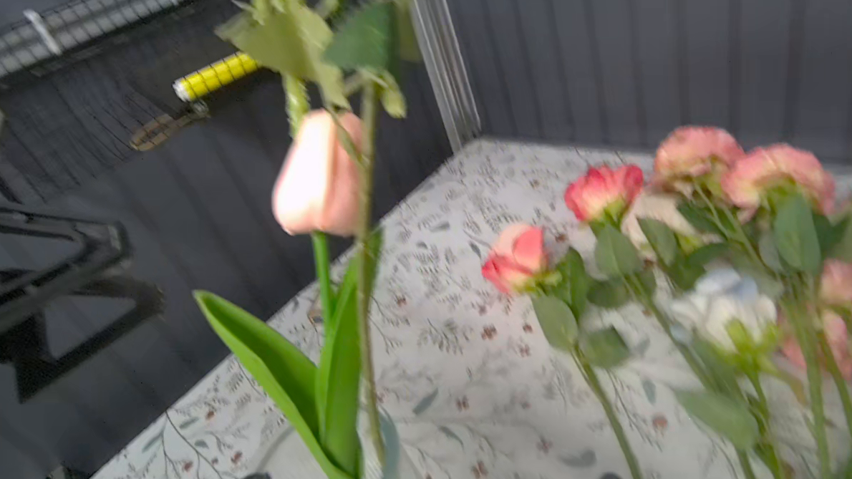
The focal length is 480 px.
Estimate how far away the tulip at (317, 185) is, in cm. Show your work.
Real span ~ 4.1 cm
Edge pixels: (313, 231), (324, 110)
Span in pixels = sqrt((324 - 313)**2 + (231 - 110)**2) = 121 px
Depth = focal length * real span / span in pixels = 480 * 4.1 / 121 = 16.3 cm
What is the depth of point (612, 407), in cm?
38.3
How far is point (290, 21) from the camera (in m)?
0.173
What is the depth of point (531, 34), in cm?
70.8
